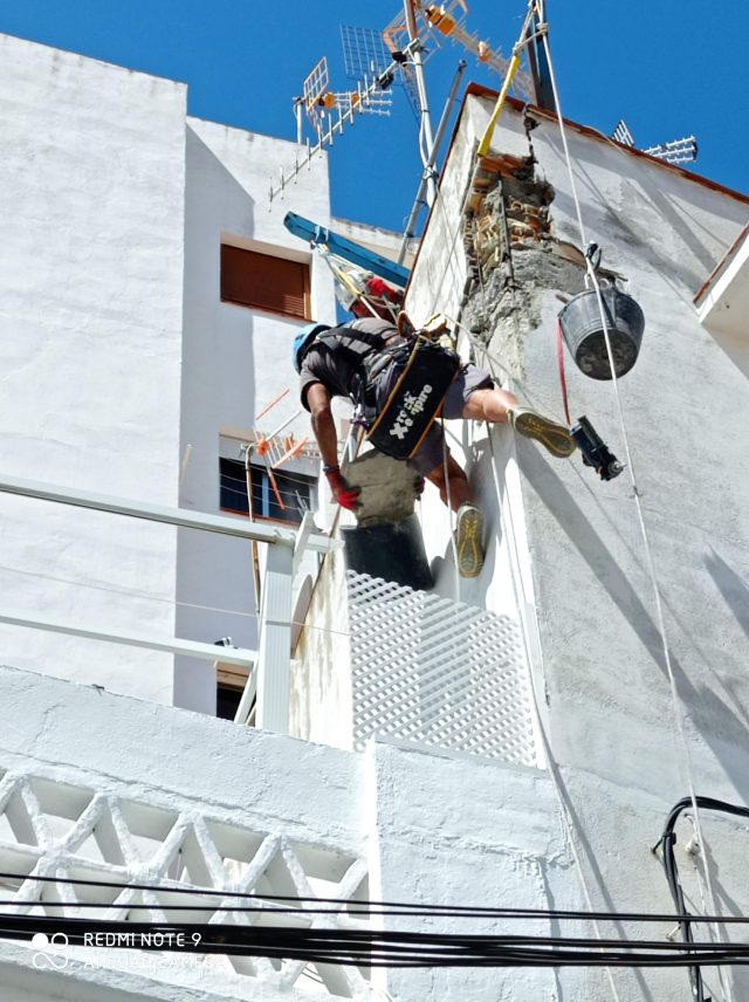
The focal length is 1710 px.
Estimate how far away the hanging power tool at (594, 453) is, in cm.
870.3
